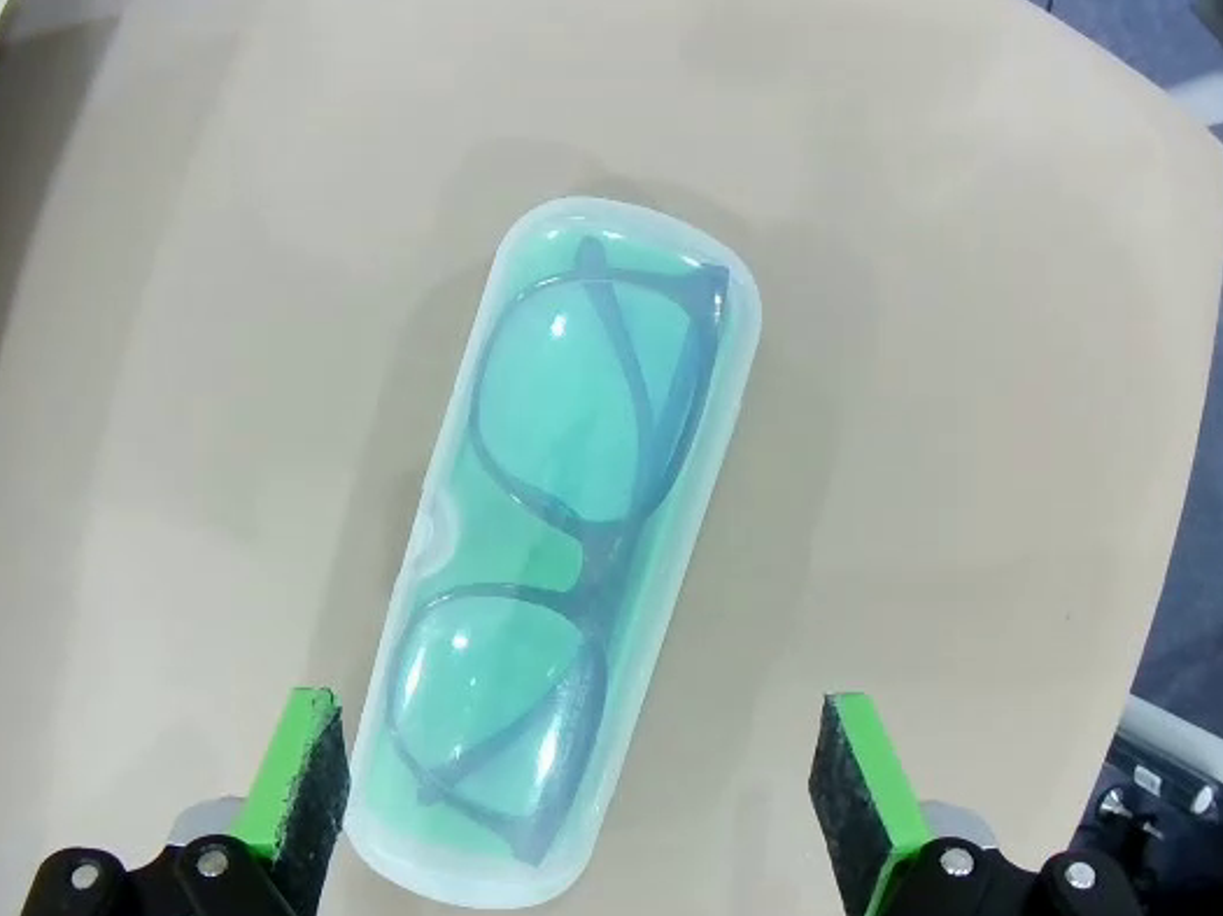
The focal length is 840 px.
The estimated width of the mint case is 6.6 centimeters.
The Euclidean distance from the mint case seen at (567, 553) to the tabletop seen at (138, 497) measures 10.6 centimeters.
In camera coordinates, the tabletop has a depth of 18.4 centimeters.
